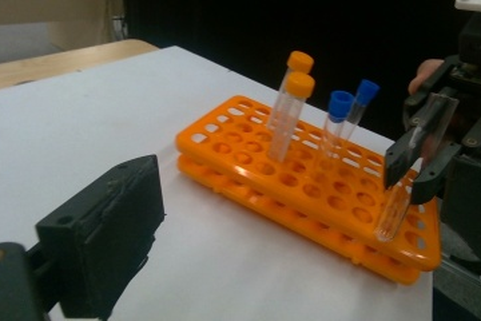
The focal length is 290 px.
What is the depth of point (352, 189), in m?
0.26
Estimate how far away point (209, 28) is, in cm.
125.8
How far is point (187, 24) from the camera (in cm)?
132.4
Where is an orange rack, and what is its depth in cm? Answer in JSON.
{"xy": [329, 210], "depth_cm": 23.4}
